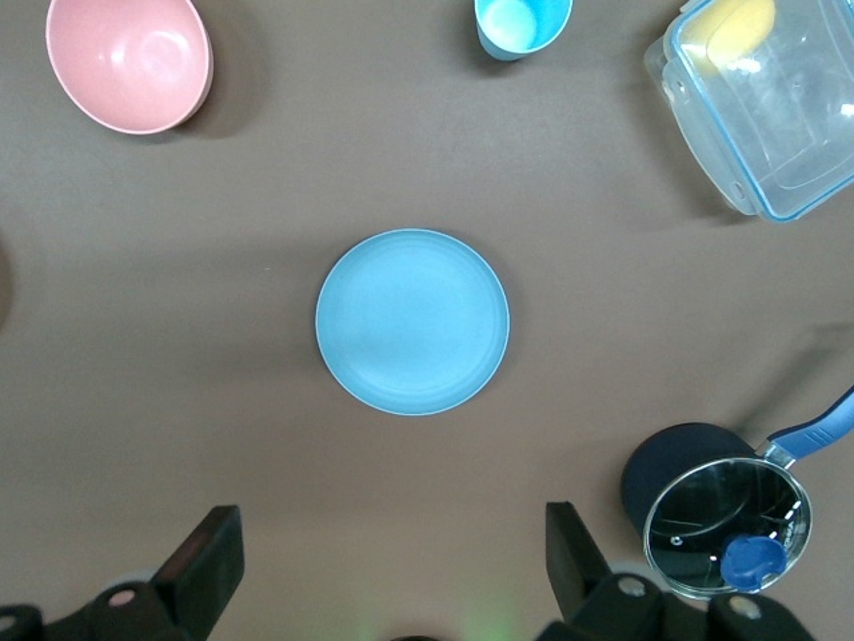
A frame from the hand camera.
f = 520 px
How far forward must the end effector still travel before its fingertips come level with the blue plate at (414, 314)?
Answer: 15.5in
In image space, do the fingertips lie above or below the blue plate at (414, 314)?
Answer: below
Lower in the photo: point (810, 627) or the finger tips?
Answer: point (810, 627)
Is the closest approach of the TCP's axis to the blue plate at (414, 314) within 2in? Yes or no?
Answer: yes
